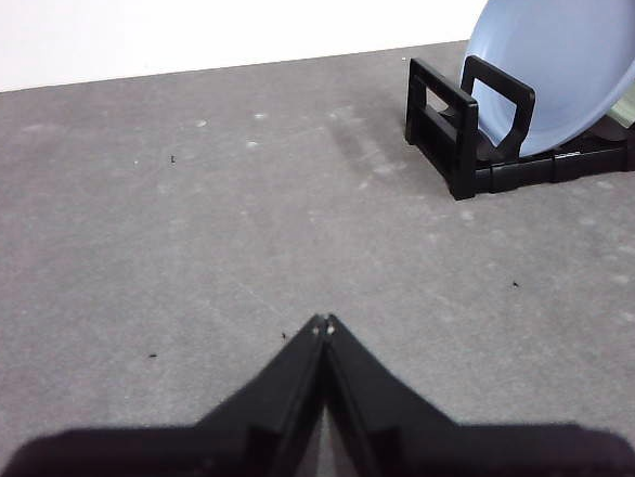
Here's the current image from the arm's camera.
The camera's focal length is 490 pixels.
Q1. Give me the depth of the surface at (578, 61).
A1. 37.5 cm

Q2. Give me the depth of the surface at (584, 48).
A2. 37.1 cm

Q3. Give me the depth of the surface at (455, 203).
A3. 38.1 cm

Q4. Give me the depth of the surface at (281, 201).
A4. 39.6 cm

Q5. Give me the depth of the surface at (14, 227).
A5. 38.2 cm

